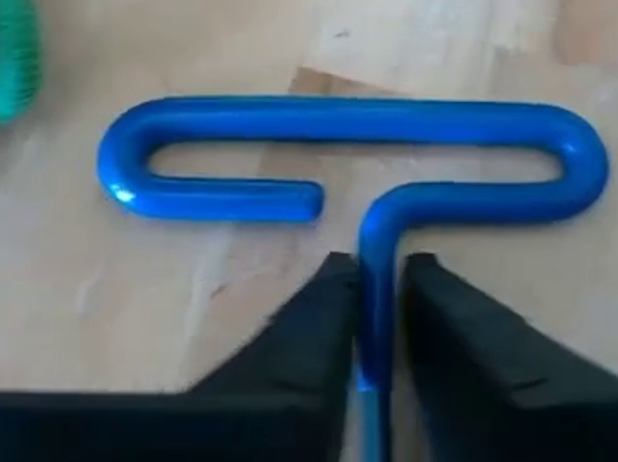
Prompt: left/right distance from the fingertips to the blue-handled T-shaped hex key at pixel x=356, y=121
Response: About 0.2 inches to the left.

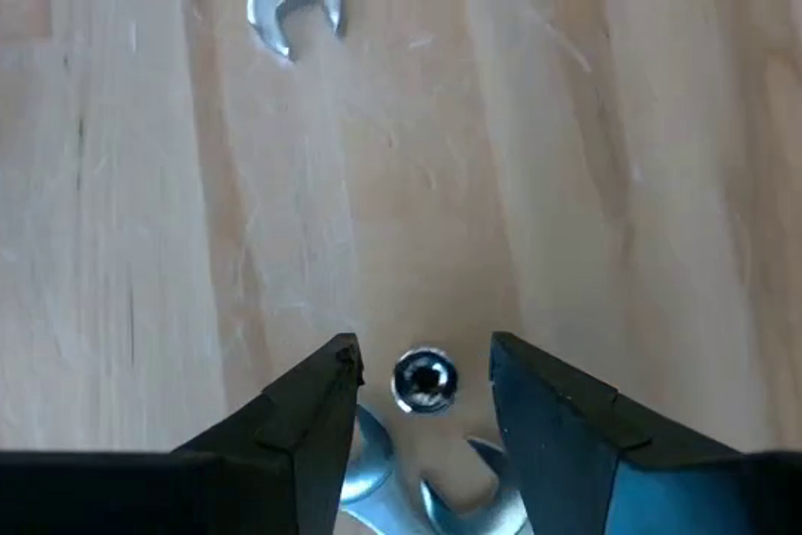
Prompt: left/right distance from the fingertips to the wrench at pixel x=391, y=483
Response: About 0.3 inches to the left.

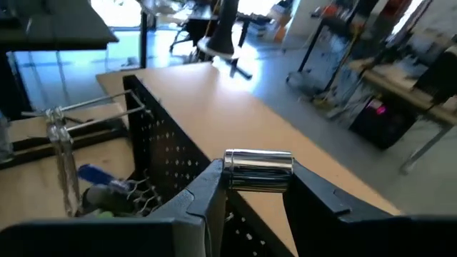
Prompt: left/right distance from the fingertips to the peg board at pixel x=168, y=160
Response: About 3.8 inches to the left.

